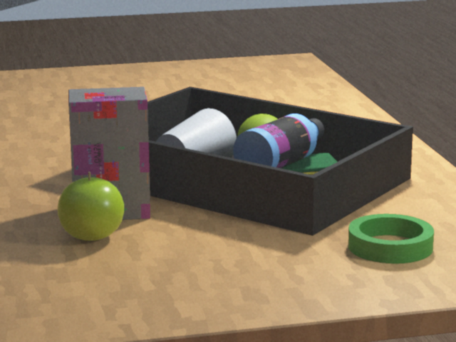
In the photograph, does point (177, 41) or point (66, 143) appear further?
point (177, 41)

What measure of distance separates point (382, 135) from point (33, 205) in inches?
19.18

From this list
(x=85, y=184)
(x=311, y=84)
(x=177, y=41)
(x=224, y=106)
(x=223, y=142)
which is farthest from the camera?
(x=177, y=41)

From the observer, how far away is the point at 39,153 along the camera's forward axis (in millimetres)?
1835

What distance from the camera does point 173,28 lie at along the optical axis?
5805mm

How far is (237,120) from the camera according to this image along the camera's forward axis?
185.9 centimetres

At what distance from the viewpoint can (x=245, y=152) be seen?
160.6 cm

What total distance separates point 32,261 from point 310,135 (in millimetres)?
424

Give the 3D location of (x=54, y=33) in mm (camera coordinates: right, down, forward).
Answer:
(-795, -628, 5700)

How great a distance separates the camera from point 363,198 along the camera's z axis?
5.295 feet

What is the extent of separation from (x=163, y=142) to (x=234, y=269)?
0.321m

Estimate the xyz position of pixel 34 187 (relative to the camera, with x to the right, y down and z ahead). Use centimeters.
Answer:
(-26.3, 2.3, 169.2)

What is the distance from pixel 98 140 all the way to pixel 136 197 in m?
0.090

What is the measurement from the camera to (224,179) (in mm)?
1577

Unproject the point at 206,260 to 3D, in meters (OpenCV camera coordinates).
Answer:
(-0.024, 0.104, 1.449)

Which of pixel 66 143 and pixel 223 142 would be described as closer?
pixel 223 142

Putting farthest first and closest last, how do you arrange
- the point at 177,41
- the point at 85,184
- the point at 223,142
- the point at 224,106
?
the point at 177,41, the point at 224,106, the point at 223,142, the point at 85,184

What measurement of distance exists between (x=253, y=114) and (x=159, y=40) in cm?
377.5

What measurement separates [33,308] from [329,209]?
41.0 centimetres

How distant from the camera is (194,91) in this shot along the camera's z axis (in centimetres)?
189.2

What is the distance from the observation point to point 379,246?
1434 mm

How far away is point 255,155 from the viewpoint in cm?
159.8
